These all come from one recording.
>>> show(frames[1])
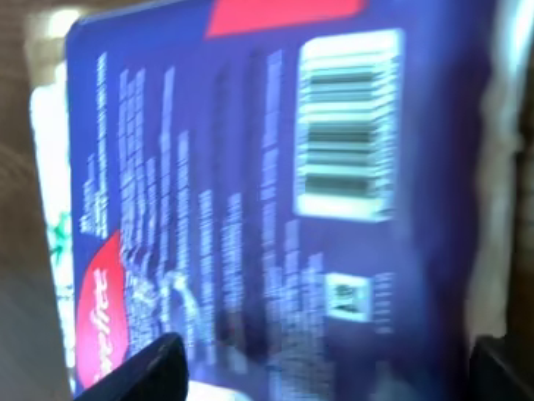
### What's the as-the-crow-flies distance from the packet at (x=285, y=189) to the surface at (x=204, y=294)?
approx. 34 millimetres

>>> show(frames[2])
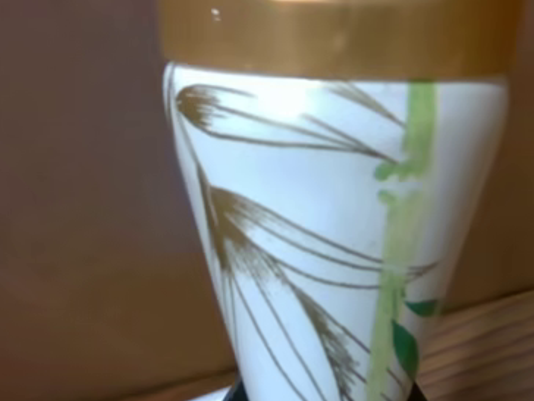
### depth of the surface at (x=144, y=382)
approx. 371 millimetres

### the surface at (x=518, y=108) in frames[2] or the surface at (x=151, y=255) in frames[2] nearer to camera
the surface at (x=518, y=108) in frames[2]

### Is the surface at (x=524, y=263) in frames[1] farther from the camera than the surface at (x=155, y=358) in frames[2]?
nope

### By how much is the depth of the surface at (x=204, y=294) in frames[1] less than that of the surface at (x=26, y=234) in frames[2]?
134 millimetres

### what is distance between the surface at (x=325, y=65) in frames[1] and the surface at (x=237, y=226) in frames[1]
approx. 37 millimetres

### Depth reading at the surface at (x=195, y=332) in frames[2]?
approx. 317 millimetres

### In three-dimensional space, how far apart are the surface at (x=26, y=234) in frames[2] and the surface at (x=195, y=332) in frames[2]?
approx. 123 millimetres

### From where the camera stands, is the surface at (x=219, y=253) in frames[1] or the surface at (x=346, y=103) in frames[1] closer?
the surface at (x=346, y=103) in frames[1]

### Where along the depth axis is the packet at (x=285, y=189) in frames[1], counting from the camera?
approx. 90 millimetres

